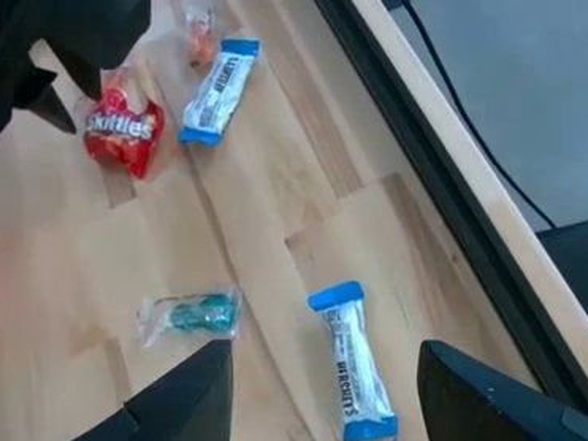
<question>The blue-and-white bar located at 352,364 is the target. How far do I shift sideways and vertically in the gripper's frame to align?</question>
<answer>2.4 cm right and 8.8 cm down.</answer>
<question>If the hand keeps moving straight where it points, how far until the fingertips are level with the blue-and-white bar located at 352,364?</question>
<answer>15.9 cm.</answer>
